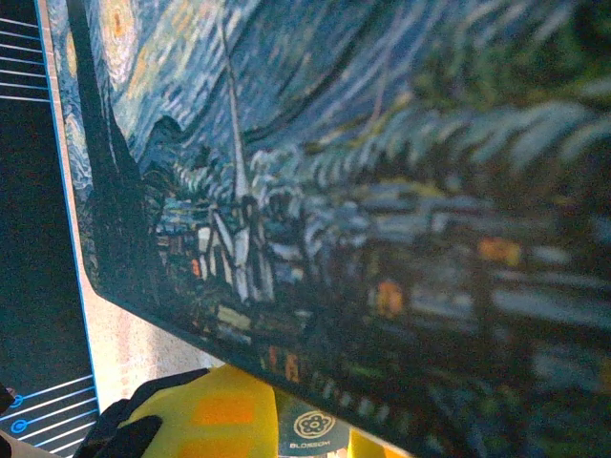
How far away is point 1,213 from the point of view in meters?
0.525

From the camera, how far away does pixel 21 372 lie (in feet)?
1.739

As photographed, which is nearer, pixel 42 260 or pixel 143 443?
pixel 143 443

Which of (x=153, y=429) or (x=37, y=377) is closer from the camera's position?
(x=153, y=429)

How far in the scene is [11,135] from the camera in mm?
538

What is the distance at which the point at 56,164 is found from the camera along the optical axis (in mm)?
574

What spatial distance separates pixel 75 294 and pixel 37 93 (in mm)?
313

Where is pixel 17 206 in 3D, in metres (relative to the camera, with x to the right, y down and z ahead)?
(-0.421, -0.038, 0.538)

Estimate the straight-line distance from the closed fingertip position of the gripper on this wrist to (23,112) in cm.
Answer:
65.7

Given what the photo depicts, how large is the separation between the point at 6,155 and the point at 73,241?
15.1cm

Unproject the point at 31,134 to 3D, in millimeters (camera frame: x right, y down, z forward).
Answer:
(-412, -148, 554)

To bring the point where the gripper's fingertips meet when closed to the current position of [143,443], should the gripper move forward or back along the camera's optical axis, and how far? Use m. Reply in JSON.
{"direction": "back", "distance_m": 0.038}

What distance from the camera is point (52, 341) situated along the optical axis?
0.558 meters

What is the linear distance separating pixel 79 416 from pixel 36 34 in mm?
590

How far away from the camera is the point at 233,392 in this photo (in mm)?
71

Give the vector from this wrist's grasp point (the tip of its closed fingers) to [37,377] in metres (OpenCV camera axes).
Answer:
(-0.396, 0.178, 0.449)

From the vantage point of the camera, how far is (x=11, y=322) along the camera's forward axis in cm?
52.7

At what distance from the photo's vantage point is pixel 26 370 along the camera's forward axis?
53.4 centimetres

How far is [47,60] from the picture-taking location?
1.820 feet

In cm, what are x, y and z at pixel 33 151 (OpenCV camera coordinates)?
(-41.0, -12.3, 55.5)

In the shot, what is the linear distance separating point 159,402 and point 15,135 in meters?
0.645

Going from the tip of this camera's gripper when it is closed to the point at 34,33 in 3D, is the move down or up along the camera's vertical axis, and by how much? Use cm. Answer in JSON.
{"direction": "up", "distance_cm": 33.7}

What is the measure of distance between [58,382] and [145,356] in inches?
13.61

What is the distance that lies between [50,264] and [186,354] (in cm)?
43.2

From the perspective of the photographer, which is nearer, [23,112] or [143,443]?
[143,443]
